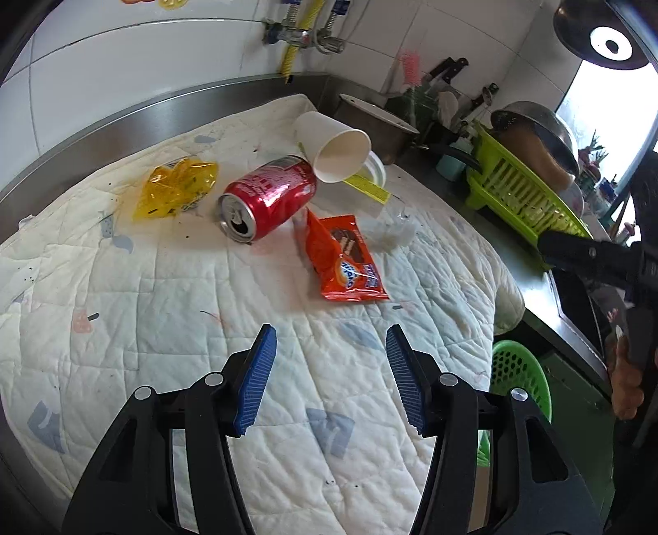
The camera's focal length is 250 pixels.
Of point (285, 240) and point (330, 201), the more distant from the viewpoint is point (330, 201).
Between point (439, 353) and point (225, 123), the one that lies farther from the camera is point (225, 123).
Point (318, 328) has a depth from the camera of 22.9 centimetres.
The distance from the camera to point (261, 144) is 39.7 centimetres.
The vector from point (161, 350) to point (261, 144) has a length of 36.6 centimetres.
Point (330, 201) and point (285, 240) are 10.6 centimetres apart.
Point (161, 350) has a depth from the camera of 16.6 centimetres.
